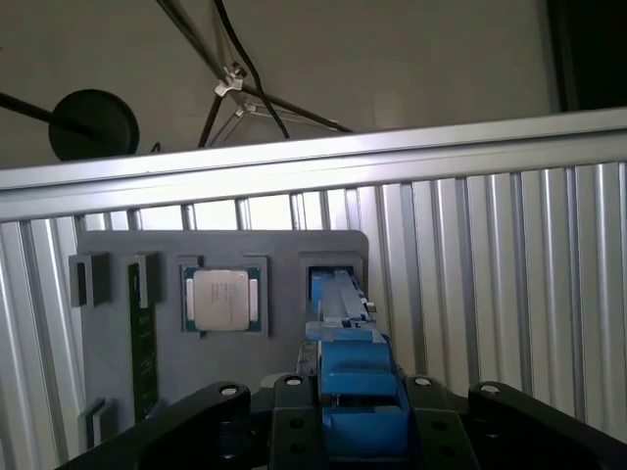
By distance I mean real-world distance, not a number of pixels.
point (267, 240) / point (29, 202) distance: 0.177 m
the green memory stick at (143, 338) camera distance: 0.266 m
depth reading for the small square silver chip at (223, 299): 0.264 m
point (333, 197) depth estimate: 0.281 m
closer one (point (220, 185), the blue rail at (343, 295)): the blue rail at (343, 295)
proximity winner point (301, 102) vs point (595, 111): point (595, 111)
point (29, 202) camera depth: 0.280 m
